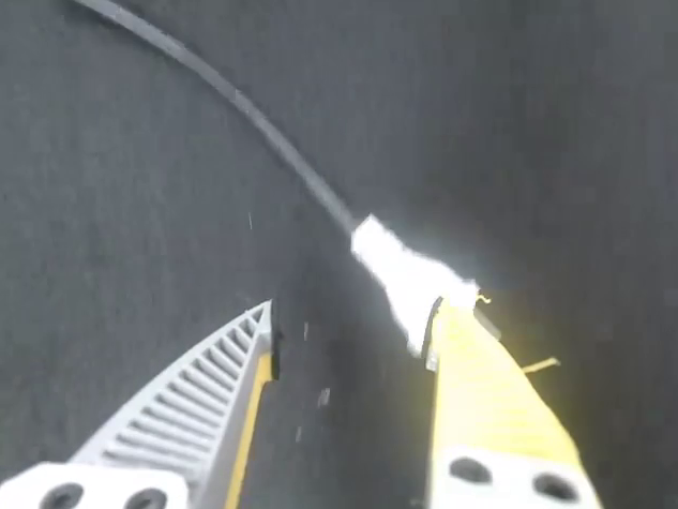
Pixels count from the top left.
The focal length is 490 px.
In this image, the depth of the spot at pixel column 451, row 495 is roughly 72mm.
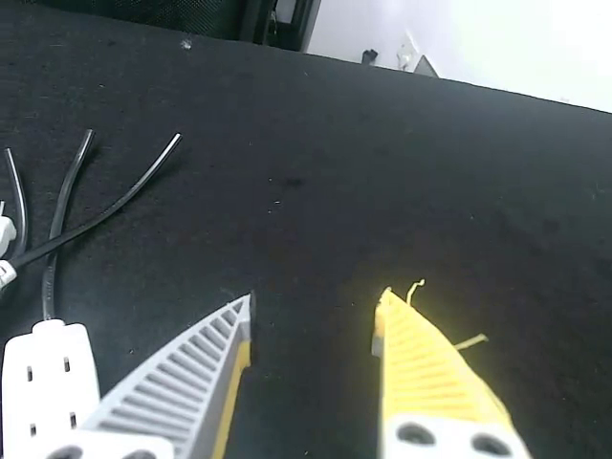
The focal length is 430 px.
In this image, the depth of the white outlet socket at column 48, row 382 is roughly 164mm.
